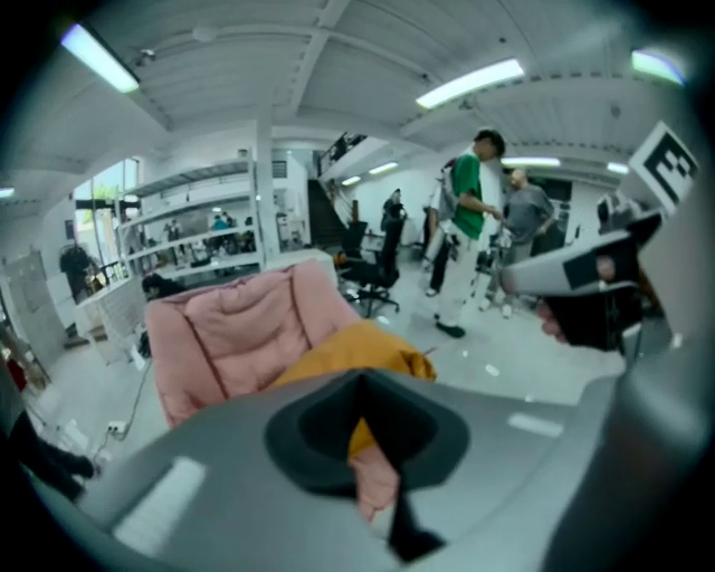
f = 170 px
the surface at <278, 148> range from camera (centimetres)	522.1
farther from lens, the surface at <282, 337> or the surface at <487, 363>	surface at <487, 363>
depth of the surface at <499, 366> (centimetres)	103.3
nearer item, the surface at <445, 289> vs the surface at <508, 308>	surface at <445, 289>
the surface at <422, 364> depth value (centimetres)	22.2
